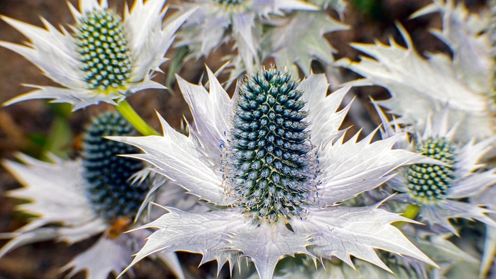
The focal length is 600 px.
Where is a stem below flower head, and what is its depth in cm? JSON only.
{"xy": [135, 119], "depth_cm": 16.5}
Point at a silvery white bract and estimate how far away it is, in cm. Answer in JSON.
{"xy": [301, 39], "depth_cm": 19.6}
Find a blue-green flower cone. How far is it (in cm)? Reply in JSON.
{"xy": [270, 148], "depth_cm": 14.9}
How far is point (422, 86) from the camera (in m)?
0.191
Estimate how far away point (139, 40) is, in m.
0.170
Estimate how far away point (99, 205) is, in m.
0.196
